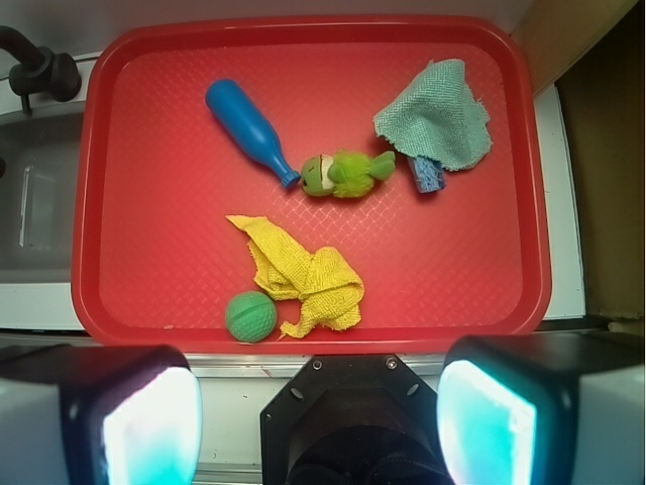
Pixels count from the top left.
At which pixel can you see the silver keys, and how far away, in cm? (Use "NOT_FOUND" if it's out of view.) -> NOT_FOUND
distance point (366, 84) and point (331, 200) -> 12.1 centimeters.
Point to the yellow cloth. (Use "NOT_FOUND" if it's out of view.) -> (304, 278)
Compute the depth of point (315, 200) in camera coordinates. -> 30.6 centimeters.
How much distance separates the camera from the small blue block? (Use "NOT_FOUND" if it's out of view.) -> 28.7 centimeters.
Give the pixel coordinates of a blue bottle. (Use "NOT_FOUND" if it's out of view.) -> (247, 127)
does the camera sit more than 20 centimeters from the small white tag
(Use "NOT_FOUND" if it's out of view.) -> NOT_FOUND
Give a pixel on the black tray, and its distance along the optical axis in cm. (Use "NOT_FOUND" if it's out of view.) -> NOT_FOUND
